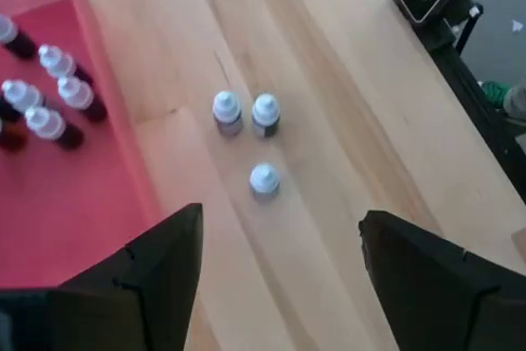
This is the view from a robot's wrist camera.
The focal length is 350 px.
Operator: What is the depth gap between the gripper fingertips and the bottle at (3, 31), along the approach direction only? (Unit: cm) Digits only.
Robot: 16.5
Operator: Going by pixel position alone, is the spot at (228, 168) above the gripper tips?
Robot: yes
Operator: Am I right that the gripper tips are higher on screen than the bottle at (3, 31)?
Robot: no
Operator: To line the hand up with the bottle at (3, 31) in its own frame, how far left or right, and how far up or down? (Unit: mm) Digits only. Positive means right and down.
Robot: (-189, -57)
